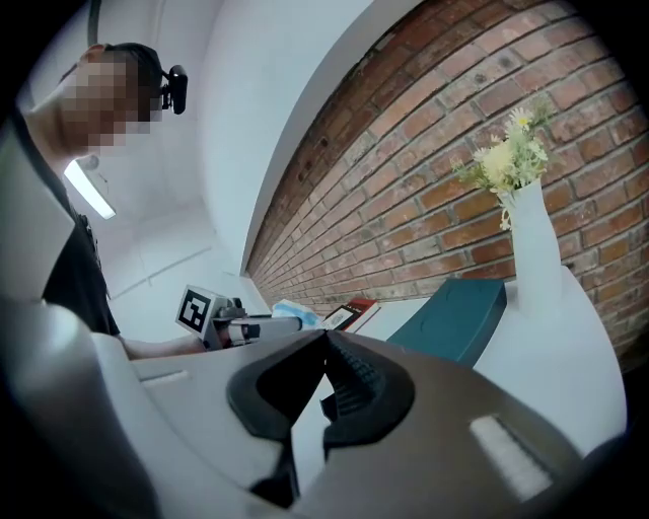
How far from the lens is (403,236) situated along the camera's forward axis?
0.43 meters

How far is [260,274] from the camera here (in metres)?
1.85

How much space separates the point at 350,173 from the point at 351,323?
1.663ft

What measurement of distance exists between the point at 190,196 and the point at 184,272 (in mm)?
1419

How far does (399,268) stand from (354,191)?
0.971 ft

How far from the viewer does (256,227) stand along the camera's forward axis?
3.359 feet

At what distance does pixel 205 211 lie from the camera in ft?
8.17

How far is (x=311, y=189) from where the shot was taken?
0.61m

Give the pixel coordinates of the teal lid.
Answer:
[456, 312]

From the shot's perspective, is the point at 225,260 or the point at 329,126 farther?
the point at 225,260

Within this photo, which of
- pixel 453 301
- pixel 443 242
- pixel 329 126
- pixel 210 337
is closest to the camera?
pixel 210 337

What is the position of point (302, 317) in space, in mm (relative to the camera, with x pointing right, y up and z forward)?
(-37, -96, 229)

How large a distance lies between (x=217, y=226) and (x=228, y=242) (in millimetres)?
570

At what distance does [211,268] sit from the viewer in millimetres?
2333

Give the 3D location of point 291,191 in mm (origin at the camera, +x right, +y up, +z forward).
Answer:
(-170, 323, 707)

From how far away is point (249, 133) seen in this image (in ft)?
1.65

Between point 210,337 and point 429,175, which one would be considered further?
point 429,175

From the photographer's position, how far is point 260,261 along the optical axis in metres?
1.60
